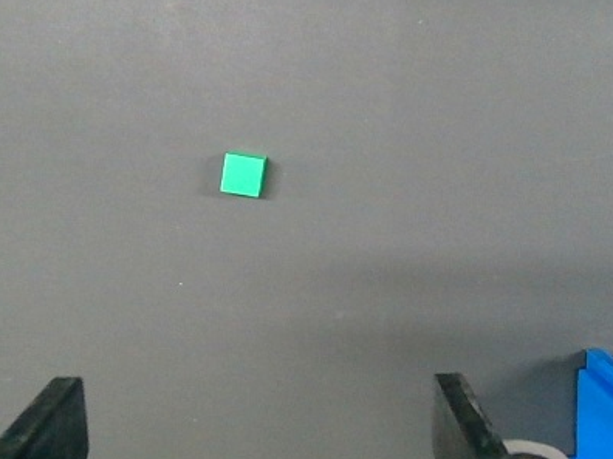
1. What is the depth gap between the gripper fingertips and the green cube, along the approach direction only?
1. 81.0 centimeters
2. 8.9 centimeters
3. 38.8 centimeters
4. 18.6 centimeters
3.
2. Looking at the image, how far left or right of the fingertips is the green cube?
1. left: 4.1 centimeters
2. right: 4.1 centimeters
1.
